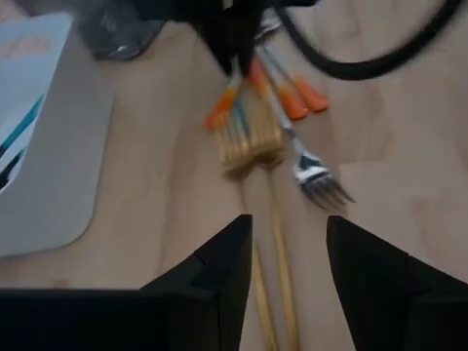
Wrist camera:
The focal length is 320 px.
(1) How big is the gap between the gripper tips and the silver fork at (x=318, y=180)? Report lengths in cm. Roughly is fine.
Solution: Close to 14 cm.
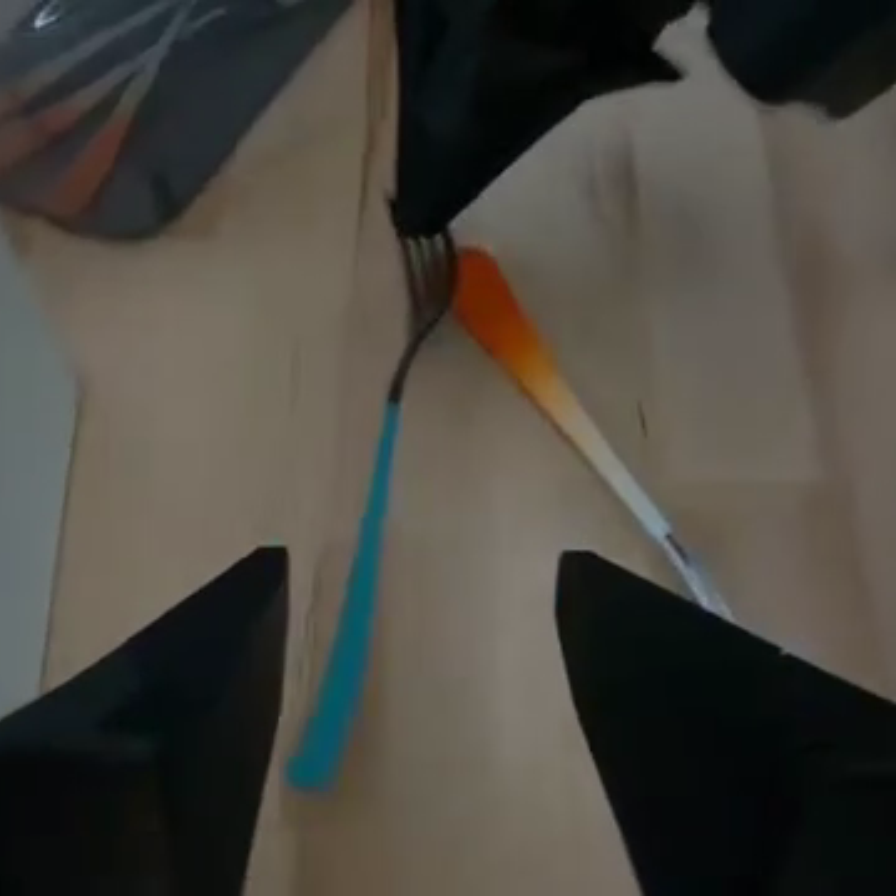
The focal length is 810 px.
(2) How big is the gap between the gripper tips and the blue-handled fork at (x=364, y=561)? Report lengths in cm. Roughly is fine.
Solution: Close to 11 cm.
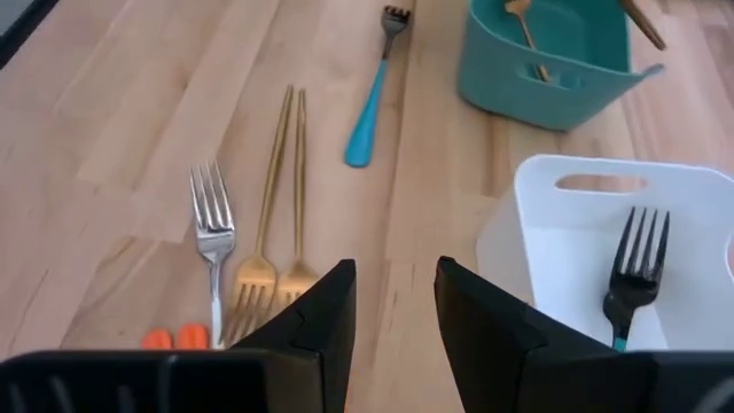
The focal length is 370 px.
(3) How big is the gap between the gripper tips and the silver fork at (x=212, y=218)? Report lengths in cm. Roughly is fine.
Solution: Close to 19 cm.
